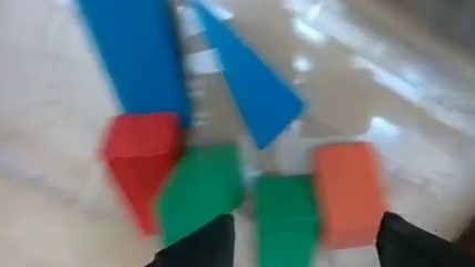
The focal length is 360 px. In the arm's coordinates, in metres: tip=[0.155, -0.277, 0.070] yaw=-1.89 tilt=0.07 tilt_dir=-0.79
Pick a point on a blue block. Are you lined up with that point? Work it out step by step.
Blue block: at (125, 7)
Going straight down, the gripper lands at: (291, 156)
Gap right in the picture: about -0.066 m
Gap up in the picture: about 0.068 m
Picture right, in the arm's axes = (cos(yaw), sin(yaw)) = (cos(-1.89), sin(-1.89)) = (-0.314, -0.949)
Picture up, in the arm's axes = (-sin(yaw), cos(yaw)) = (0.949, -0.314)
Move = gap right * picture right + gap up * picture up = -0.066 * (-0.314, -0.949) + 0.068 * (0.949, -0.314) = (0.085, 0.041) m
Target = tip + move = (0.155, -0.277) + (0.085, 0.041) = (0.240, -0.236) m
Distance to move = sqrt(0.085^2 + 0.041^2) = 0.094 m
Lined up (within 0.02 m)? 0.094 >= 0.02, so no
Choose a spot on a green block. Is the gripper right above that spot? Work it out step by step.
Green block: at (286, 204)
Going straight down, the gripper lands at: (291, 156)
Gap right in the picture: about -0.004 m
Gap up in the picture: about -0.016 m
Picture right, in the arm's axes = (cos(yaw), sin(yaw)) = (cos(-1.89), sin(-1.89)) = (-0.314, -0.949)
Picture up, in the arm's axes = (-sin(yaw), cos(yaw)) = (0.949, -0.314)
Move = gap right * picture right + gap up * picture up = -0.004 * (-0.314, -0.949) + (-0.016) * (0.949, -0.314) = (-0.014, 0.009) m
Target = tip + move = (0.155, -0.277) + (-0.014, 0.009) = (0.141, -0.268) m
Distance to move = sqrt((-0.014)^2 + 0.009^2) = 0.017 m
Lined up (within 0.02 m)? 0.017 < 0.02, so yes
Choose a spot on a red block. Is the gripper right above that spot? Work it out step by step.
Red block: at (142, 148)
Going straight down, the gripper lands at: (291, 156)
Gap right in the picture: about -0.065 m
Gap up in the picture: about 0.013 m
Picture right, in the arm's axes = (cos(yaw), sin(yaw)) = (cos(-1.89), sin(-1.89)) = (-0.314, -0.949)
Picture up, in the arm's axes = (-sin(yaw), cos(yaw)) = (0.949, -0.314)
Move = gap right * picture right + gap up * picture up = -0.065 * (-0.314, -0.949) + 0.013 * (0.949, -0.314) = (0.033, 0.058) m
Target = tip + move = (0.155, -0.277) + (0.033, 0.058) = (0.188, -0.219) m
Distance to move = sqrt(0.033^2 + 0.058^2) = 0.067 m
Lined up (within 0.02 m)? 0.067 >= 0.02, so no
